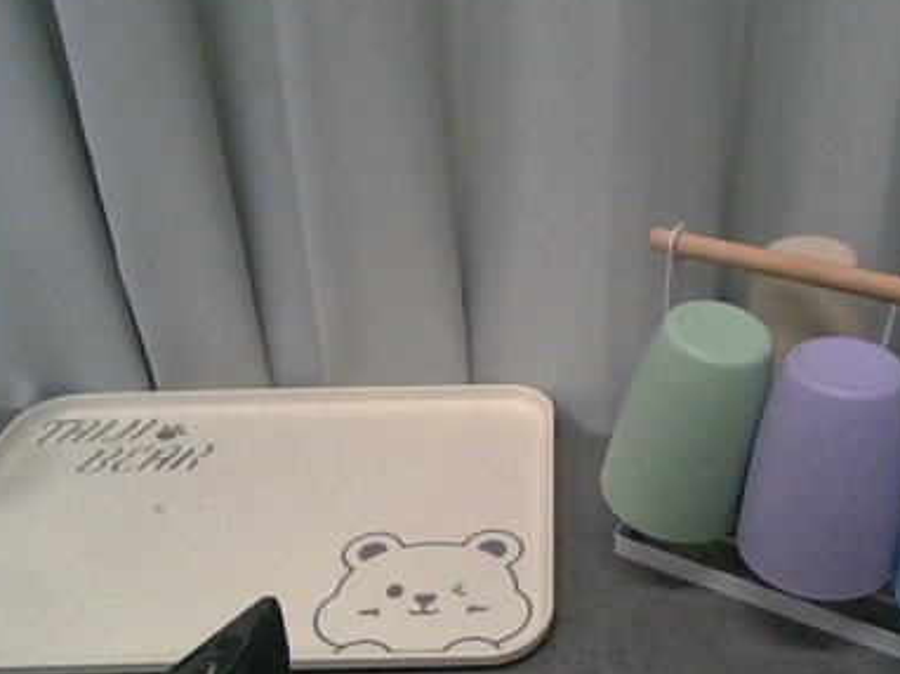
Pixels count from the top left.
| move to the cup rack at (870,623) in tool frame | Right: 14 centimetres, then down: 26 centimetres, then forward: 28 centimetres |
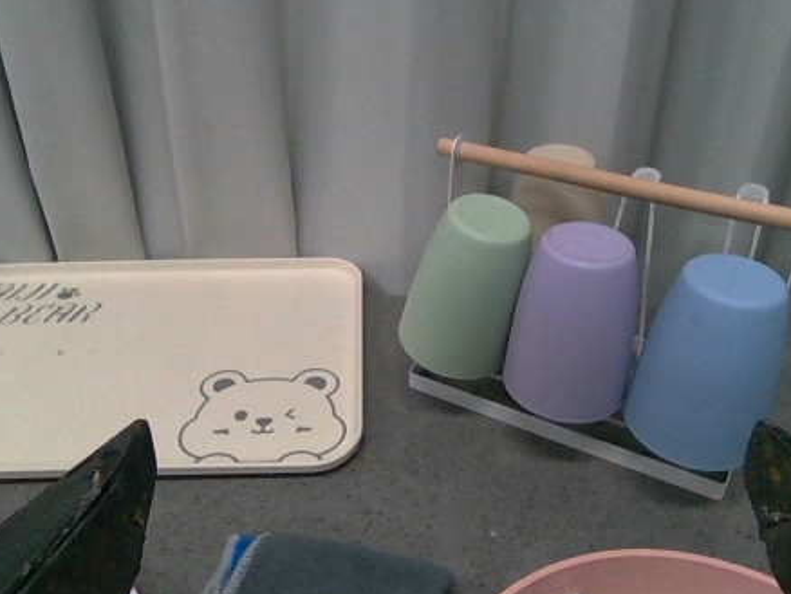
| move to the cup rack at (605,439) in tool frame | Right: 14 centimetres, then down: 26 centimetres, then forward: 28 centimetres |
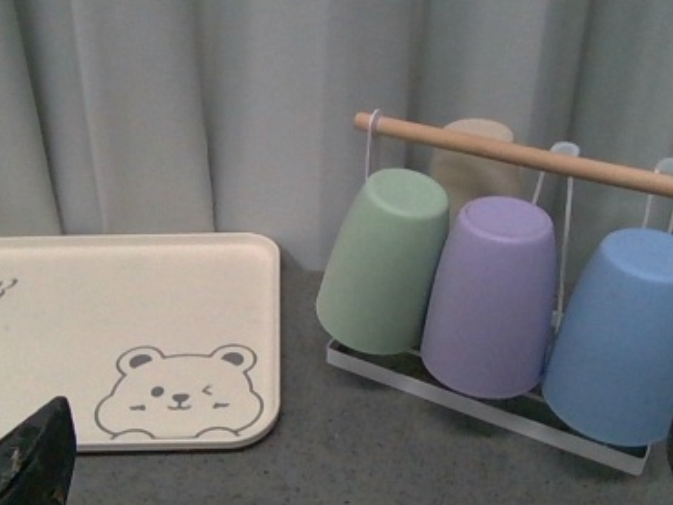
| move to the cup rack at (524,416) in tool frame | Right: 14 centimetres, then down: 26 centimetres, then forward: 29 centimetres |
